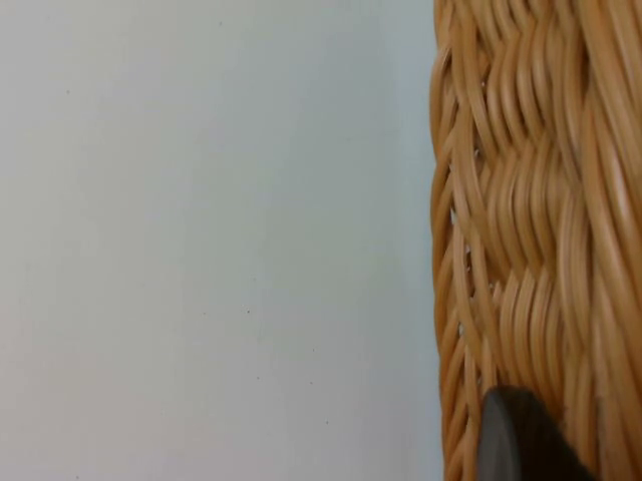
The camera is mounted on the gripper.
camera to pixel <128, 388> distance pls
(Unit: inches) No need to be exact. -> About 10 in.
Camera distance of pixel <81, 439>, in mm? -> About 250 mm.
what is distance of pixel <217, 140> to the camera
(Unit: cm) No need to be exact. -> About 30 cm.
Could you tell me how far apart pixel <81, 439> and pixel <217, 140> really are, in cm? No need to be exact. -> About 15 cm.
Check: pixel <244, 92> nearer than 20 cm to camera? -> No.
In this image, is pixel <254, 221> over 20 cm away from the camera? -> Yes.
